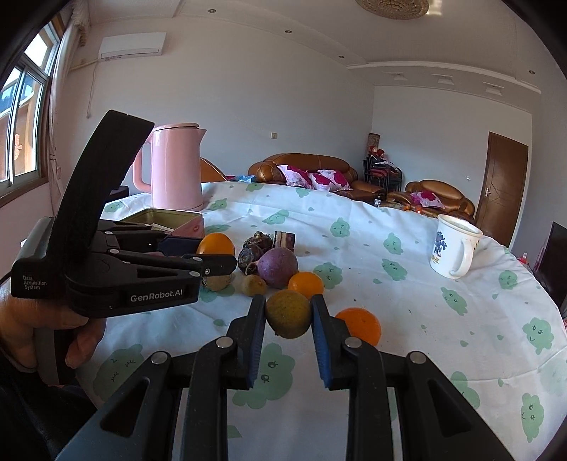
With the photo rotated by one half turn, is the small orange fruit seen at 363,324 to the left or right of the big orange seen at 215,244? left
Scanning upward from the bottom edge of the image, which of the small orange fruit seen at 363,324 or the big orange seen at 215,244 do you hit first? the small orange fruit
Loading items starting from the right side of the image, is the small orange fruit seen at 363,324 loaded before or after the big orange seen at 215,244? before
